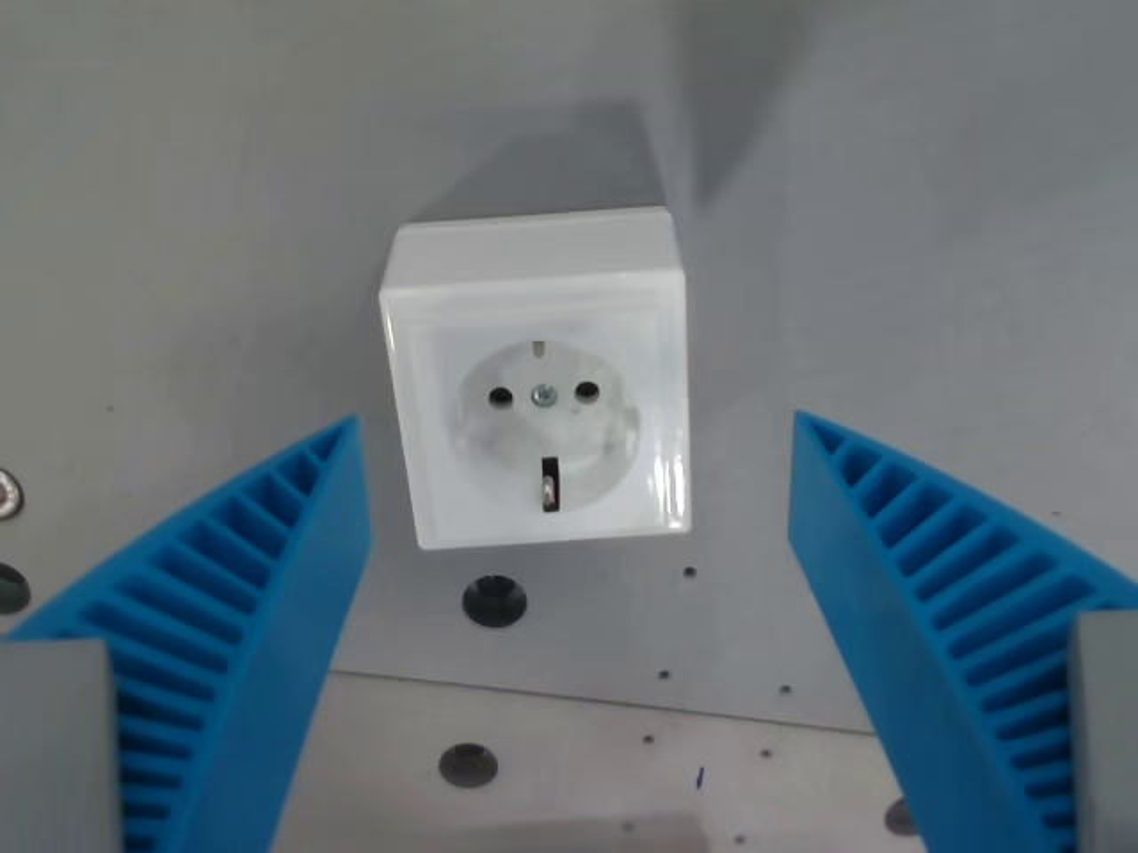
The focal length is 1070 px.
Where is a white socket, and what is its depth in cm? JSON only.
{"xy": [536, 329], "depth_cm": 21.3}
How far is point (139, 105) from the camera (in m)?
0.24
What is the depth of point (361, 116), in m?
0.24
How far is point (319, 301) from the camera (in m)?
0.26
